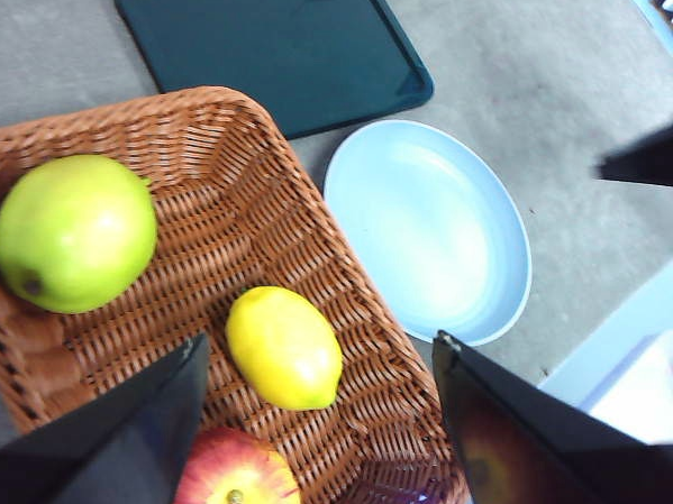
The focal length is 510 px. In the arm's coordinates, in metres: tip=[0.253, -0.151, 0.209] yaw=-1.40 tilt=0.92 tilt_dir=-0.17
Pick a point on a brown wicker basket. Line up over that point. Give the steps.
Brown wicker basket: at (244, 220)
Where the gripper would land: (211, 426)
Gap right in the picture ≈ 0.019 m
Gap up in the picture ≈ 0.144 m
Picture right, in the arm's axes = (cos(yaw), sin(yaw)) = (cos(-1.40), sin(-1.40)) = (0.170, -0.985)
Picture up, in the arm's axes = (-sin(yaw), cos(yaw)) = (0.985, 0.170)
Move = gap right · picture right + gap up · picture up = 0.019 · (0.170, -0.985) + 0.144 · (0.985, 0.170) = (0.145, 0.006) m
Target = tip + move = (0.253, -0.151) + (0.145, 0.006) = (0.398, -0.145) m
Length of the move = √(0.145² + 0.006²) = 0.145 m
Lined up to begin with (within 0.02 m)? 0.145 ≥ 0.02, so no
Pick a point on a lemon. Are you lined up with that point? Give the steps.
Lemon: at (284, 347)
Where the gripper would land: (211, 426)
Gap right in the picture ≈ 0.036 m
Gap up in the picture ≈ 0.043 m
Picture right, in the arm's axes = (cos(yaw), sin(yaw)) = (cos(-1.40), sin(-1.40)) = (0.170, -0.985)
Picture up, in the arm's axes = (-sin(yaw), cos(yaw)) = (0.985, 0.170)
Move = gap right · picture right + gap up · picture up = 0.036 · (0.170, -0.985) + 0.043 · (0.985, 0.170) = (0.048, -0.028) m
Target = tip + move = (0.253, -0.151) + (0.048, -0.028) = (0.301, -0.179) m
Length of the move = √(0.048² + (-0.028)²) = 0.056 m
Lined up (within 0.02 m)? 0.056 ≥ 0.02, so no
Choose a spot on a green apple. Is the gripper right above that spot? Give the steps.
Green apple: at (74, 228)
Where the gripper would land: (211, 426)
Gap right in the picture ≈ -0.075 m
Gap up in the picture ≈ 0.082 m
Picture right, in the arm's axes = (cos(yaw), sin(yaw)) = (cos(-1.40), sin(-1.40)) = (0.170, -0.985)
Picture up, in the arm's axes = (-sin(yaw), cos(yaw)) = (0.985, 0.170)
Move = gap right · picture right + gap up · picture up = -0.075 · (0.170, -0.985) + 0.082 · (0.985, 0.170) = (0.068, 0.088) m
Target = tip + move = (0.253, -0.151) + (0.068, 0.088) = (0.321, -0.063) m
Length of the move = √(0.068² + 0.088²) = 0.111 m
Lined up (within 0.02 m)? 0.111 ≥ 0.02, so no
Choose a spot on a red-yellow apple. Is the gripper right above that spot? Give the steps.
Red-yellow apple: at (235, 475)
Where the gripper would land: (211, 426)
Gap right in the picture ≈ 0.011 m
Gap up in the picture ≈ -0.021 m
Picture right, in the arm's axes = (cos(yaw), sin(yaw)) = (cos(-1.40), sin(-1.40)) = (0.170, -0.985)
Picture up, in the arm's axes = (-sin(yaw), cos(yaw)) = (0.985, 0.170)
Move = gap right · picture right + gap up · picture up = 0.011 · (0.170, -0.985) + (-0.021) · (0.985, 0.170) = (-0.019, -0.014) m
Target = tip + move = (0.253, -0.151) + (-0.019, -0.014) = (0.234, -0.165) m
Length of the move = √((-0.019)² + (-0.014)²) = 0.024 m
Lined up (within 0.02 m)? 0.024 ≥ 0.02, so no
